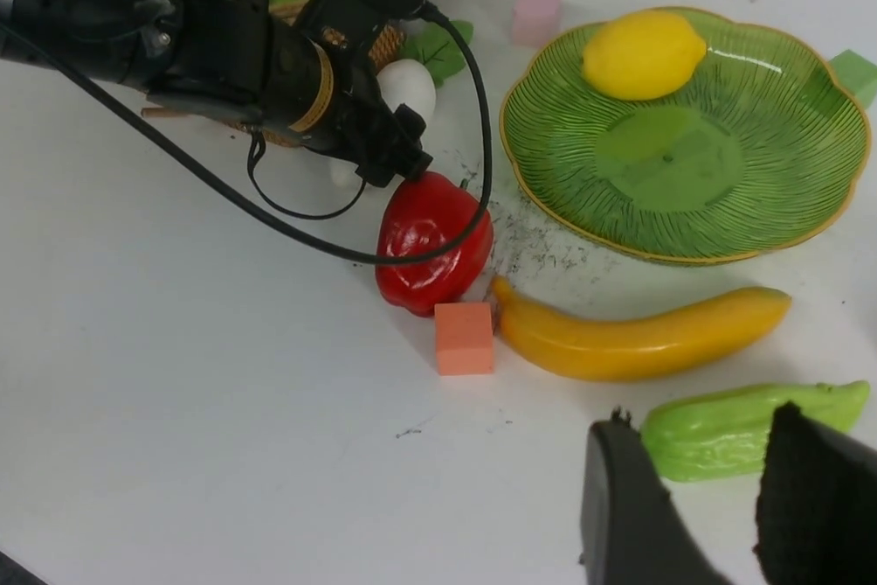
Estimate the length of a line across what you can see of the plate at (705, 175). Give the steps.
True size ≈ 24.5 cm
Edge pixels: (509, 92), (855, 181)
Size in the image = sqrt((855 - 509)^2 + (181 - 92)^2) = 357 px
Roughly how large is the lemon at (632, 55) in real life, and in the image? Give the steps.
True size ≈ 8.9 cm
Edge pixels: (583, 55), (704, 55)
Size in the image = 704 - 583 = 121 px
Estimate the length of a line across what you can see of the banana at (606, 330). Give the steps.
True size ≈ 16.0 cm
Edge pixels: (499, 326), (761, 337)
Size in the image = sqrt((761 - 499)^2 + (337 - 326)^2) = 262 px
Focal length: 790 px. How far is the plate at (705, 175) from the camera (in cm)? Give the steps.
Depth = focal length * true size / size in the image = 790 * 24.5 / 357 = 54.2 cm
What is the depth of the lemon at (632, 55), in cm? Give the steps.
Depth = focal length * true size / size in the image = 790 * 8.9 / 121 = 58.1 cm
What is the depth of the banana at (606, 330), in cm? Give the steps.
Depth = focal length * true size / size in the image = 790 * 16.0 / 262 = 48.2 cm
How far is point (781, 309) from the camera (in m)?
0.491
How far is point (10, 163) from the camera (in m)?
0.687
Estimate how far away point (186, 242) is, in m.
0.611
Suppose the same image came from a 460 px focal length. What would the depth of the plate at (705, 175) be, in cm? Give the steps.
Depth = focal length * true size / size in the image = 460 * 24.5 / 357 = 31.6 cm
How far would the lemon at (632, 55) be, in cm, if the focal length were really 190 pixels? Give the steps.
Depth = focal length * true size / size in the image = 190 * 8.9 / 121 = 14.0 cm
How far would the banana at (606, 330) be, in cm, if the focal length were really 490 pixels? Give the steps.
Depth = focal length * true size / size in the image = 490 * 16.0 / 262 = 29.9 cm
